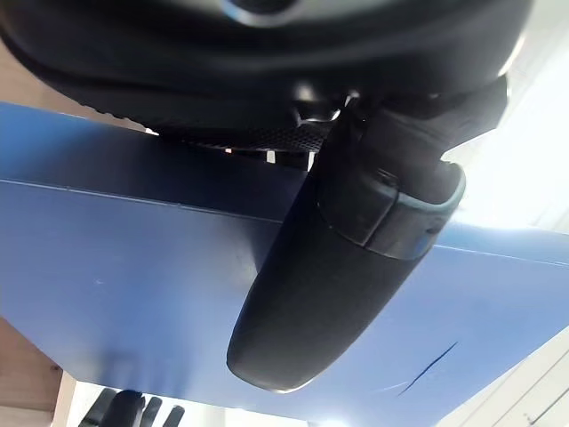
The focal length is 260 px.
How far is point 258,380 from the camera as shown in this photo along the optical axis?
0.081 m

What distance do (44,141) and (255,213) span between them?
7.3cm

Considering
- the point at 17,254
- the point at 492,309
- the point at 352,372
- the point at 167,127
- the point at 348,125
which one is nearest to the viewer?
the point at 348,125

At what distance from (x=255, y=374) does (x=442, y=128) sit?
0.259 ft

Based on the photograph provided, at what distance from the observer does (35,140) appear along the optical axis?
0.282 ft

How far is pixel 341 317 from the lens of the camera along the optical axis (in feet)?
0.216

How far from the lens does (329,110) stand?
0.057 meters

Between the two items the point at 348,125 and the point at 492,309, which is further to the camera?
the point at 492,309

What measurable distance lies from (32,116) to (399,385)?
23.7 centimetres

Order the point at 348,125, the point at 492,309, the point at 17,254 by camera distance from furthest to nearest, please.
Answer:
1. the point at 492,309
2. the point at 17,254
3. the point at 348,125

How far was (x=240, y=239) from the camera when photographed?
9.0 cm

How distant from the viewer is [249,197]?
0.287ft

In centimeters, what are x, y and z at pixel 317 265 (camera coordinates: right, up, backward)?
(0.5, -0.8, -5.9)

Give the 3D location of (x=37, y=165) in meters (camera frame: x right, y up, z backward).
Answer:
(-0.077, 0.019, -0.080)

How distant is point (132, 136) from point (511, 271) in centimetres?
15.5

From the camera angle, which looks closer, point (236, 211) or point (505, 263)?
point (236, 211)

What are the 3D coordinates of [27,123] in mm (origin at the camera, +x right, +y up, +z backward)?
(-93, 37, -92)

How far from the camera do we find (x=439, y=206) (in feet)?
0.168

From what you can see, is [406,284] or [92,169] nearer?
[92,169]

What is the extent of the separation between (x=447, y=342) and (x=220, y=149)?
150 millimetres

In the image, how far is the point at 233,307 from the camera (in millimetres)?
120

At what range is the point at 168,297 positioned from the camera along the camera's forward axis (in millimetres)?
114

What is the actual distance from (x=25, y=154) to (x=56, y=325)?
0.312ft
